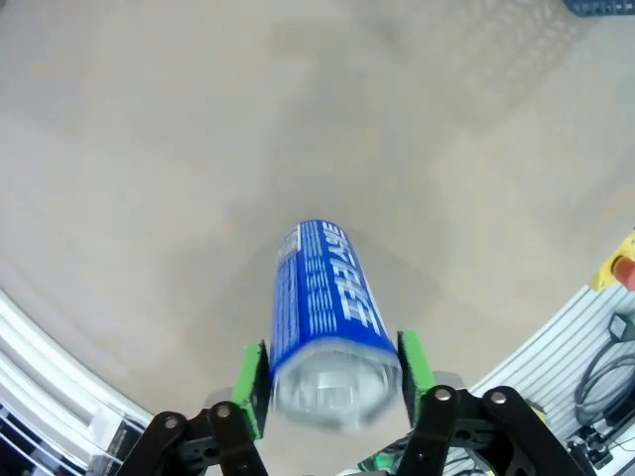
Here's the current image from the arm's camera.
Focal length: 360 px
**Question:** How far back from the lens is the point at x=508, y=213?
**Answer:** Roughly 25.7 centimeters.

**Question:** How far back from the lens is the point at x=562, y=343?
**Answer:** Roughly 47.8 centimeters.

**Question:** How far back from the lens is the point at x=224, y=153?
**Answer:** Roughly 24.0 centimeters.

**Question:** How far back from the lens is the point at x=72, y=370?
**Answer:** Roughly 31.5 centimeters.

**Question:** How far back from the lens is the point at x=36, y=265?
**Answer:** Roughly 27.5 centimeters.

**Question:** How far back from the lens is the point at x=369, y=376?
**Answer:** Roughly 11.4 centimeters.

